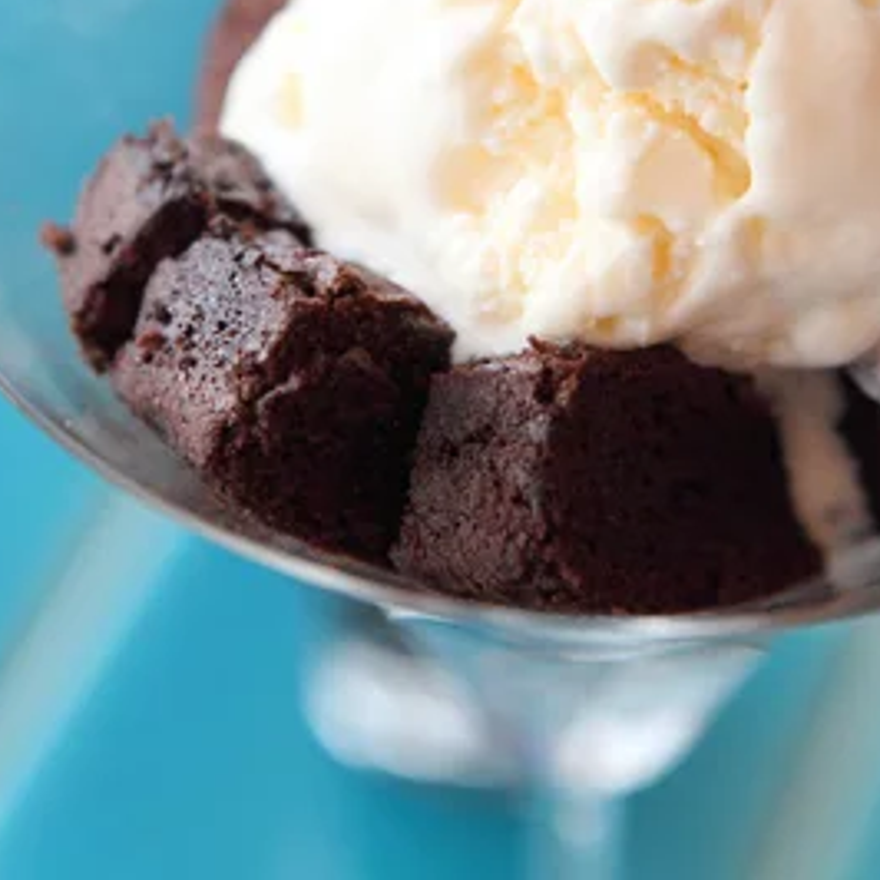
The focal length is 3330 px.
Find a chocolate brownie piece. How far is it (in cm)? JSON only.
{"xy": [600, 484], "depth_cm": 23.6}
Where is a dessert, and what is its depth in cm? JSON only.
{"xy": [626, 167], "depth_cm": 23.8}
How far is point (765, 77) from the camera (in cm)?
23.6
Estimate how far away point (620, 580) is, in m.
0.238
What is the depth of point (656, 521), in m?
0.241
